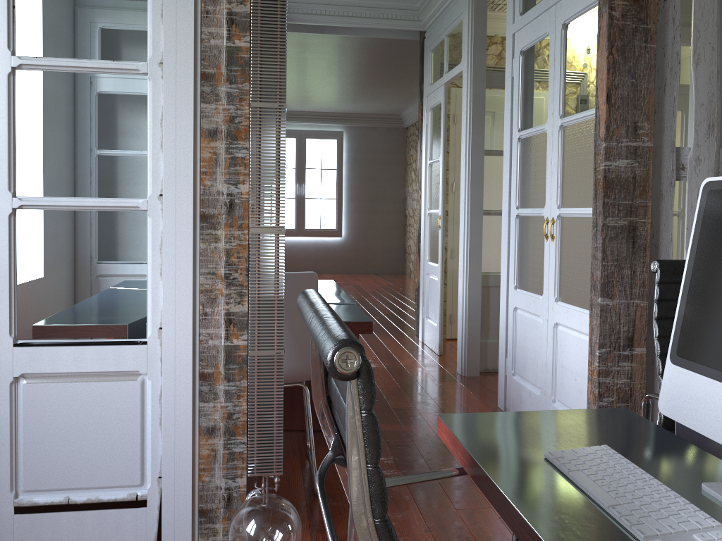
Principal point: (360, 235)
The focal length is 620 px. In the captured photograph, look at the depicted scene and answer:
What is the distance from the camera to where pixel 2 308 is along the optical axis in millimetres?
1927

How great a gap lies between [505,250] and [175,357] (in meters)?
2.19

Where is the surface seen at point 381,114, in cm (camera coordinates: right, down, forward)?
(39, -227, 1169)

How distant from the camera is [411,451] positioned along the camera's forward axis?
301cm

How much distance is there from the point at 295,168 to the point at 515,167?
8.31 m

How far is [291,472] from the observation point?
2.75 metres

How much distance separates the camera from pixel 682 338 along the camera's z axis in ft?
3.50

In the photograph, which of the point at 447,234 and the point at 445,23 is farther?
the point at 447,234

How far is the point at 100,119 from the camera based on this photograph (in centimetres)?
196

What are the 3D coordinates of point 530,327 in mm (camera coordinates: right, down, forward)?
(905, 489, 3333)

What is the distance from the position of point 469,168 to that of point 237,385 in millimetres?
2797

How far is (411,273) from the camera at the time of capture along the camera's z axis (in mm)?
11442

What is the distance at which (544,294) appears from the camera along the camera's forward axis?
314 cm

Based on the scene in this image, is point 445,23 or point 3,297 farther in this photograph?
point 445,23

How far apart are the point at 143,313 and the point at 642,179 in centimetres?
171

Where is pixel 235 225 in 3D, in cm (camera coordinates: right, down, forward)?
(-40, -3, 200)

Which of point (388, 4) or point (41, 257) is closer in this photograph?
point (41, 257)

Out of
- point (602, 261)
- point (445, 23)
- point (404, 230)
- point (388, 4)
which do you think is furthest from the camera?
point (404, 230)

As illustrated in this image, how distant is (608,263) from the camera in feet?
6.89

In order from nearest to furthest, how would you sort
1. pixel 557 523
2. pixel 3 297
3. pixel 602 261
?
pixel 557 523, pixel 3 297, pixel 602 261

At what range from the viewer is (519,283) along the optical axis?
3494mm

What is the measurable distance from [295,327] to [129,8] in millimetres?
1269

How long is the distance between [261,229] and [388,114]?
999 cm
